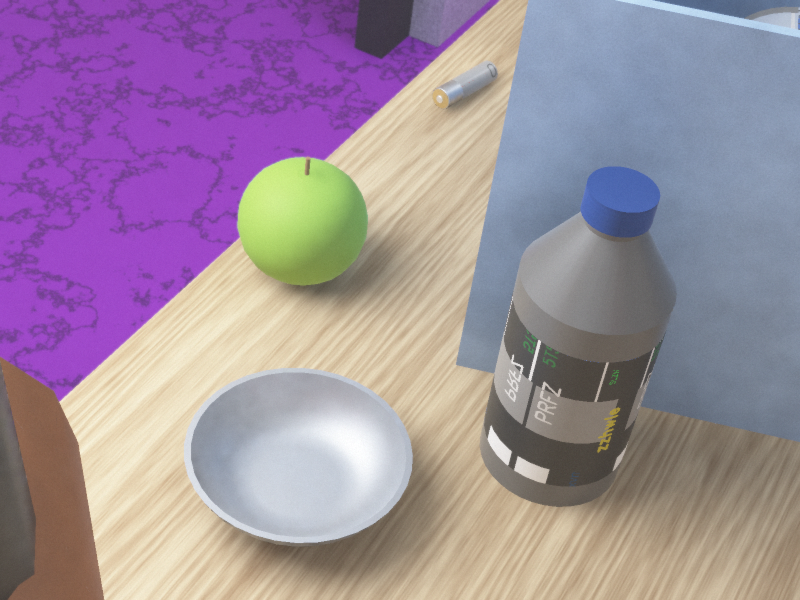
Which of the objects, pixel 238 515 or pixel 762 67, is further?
pixel 238 515

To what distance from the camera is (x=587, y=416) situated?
588mm

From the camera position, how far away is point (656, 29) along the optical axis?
54.5 cm

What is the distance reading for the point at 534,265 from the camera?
57.0 centimetres

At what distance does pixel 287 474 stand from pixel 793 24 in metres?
0.375

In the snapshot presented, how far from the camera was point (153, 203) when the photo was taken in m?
2.107

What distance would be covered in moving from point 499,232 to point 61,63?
1.879 m

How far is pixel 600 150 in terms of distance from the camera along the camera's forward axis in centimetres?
58.8

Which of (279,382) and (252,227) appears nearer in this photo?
(279,382)

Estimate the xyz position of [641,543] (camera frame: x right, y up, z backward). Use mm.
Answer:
(111, -112, -620)

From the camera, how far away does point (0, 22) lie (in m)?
2.428

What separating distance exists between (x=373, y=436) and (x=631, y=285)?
150 millimetres

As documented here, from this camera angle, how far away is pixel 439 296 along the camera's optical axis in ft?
2.389

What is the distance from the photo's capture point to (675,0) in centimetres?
81.2

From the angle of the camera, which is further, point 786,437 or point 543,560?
point 786,437

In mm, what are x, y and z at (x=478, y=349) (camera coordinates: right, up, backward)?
(40, -25, -681)

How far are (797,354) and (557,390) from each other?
136mm
